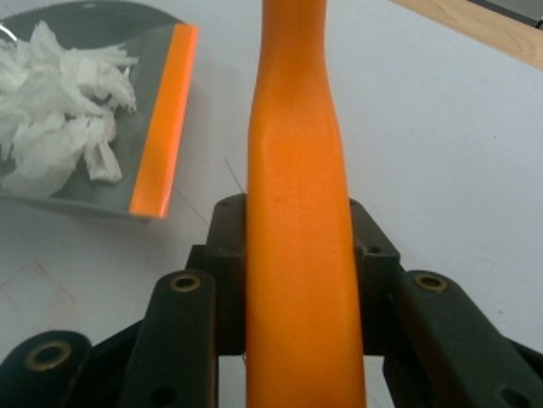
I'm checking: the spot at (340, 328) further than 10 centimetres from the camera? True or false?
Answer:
false
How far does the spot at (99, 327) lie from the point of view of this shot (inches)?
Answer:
7.5 inches
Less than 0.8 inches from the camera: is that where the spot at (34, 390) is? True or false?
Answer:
false
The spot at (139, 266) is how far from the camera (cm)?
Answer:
21.2 centimetres
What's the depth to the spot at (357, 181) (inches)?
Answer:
9.9 inches
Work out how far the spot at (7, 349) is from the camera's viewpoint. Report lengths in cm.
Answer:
18.4 centimetres
